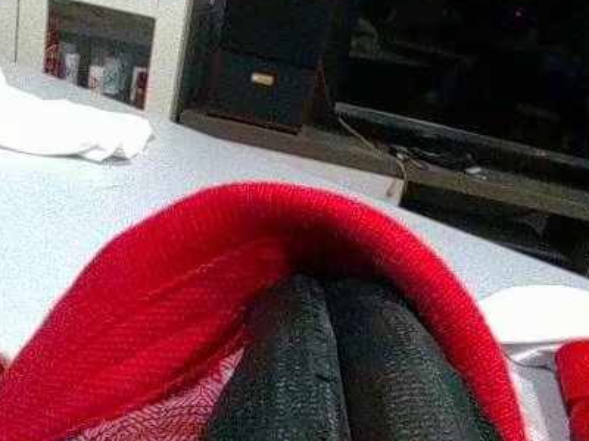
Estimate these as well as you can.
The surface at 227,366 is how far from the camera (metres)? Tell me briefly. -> The camera is separated from the surface at 227,366 by 0.099 metres.
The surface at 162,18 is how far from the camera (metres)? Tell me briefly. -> The camera is separated from the surface at 162,18 by 1.273 metres.
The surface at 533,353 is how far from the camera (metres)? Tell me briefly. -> The camera is separated from the surface at 533,353 by 0.418 metres.
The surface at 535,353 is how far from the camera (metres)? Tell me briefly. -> The camera is separated from the surface at 535,353 by 0.417 metres.
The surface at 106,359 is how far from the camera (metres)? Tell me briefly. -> The camera is separated from the surface at 106,359 by 0.098 metres.
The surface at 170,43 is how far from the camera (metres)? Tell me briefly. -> The camera is separated from the surface at 170,43 by 1.287 metres.
